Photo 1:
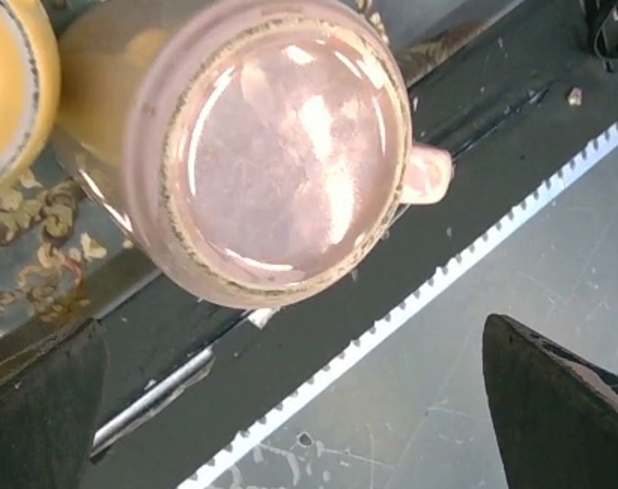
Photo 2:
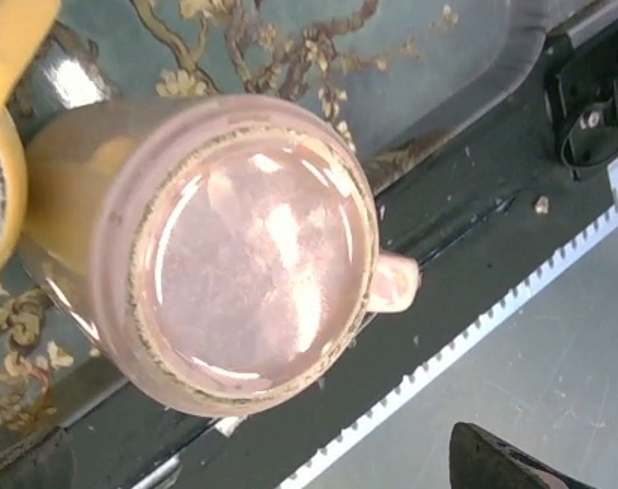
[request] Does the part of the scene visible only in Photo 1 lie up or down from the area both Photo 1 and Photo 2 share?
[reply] down
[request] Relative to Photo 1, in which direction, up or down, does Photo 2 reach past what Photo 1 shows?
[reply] up
